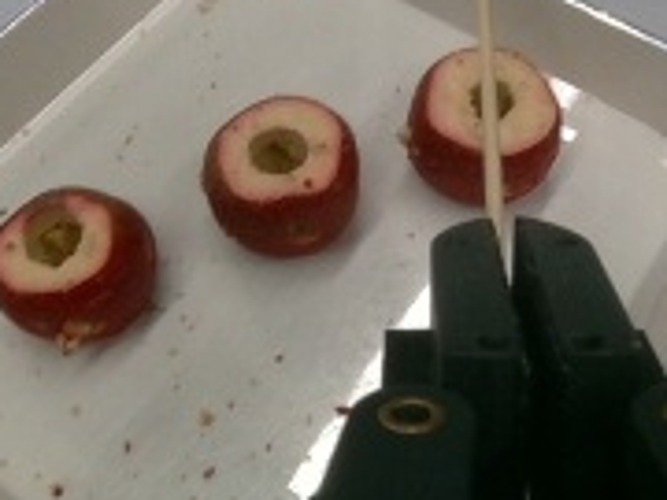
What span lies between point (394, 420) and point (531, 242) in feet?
0.104

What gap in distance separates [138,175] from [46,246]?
0.028 m

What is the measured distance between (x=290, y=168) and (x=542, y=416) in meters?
0.092

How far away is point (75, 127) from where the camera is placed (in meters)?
0.183

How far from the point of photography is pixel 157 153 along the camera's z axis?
17.8 centimetres

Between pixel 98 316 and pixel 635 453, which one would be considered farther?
pixel 98 316

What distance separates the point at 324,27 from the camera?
19.1 centimetres

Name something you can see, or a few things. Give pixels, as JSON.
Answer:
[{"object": "thin wooden skewer", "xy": [487, 35]}]

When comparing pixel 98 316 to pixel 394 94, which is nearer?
pixel 98 316

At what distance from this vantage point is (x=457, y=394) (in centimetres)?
7.4

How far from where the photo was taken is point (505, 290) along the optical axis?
84mm

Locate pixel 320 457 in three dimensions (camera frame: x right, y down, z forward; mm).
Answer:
(-2, 37, 145)

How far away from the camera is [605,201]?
16.4 cm

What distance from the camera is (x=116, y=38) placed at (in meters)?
0.193

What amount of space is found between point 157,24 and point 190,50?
0.012 meters

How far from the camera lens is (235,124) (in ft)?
0.507

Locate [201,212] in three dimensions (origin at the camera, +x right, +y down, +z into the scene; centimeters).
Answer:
(-2.7, -0.8, 17.0)

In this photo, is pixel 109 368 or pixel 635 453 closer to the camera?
pixel 635 453
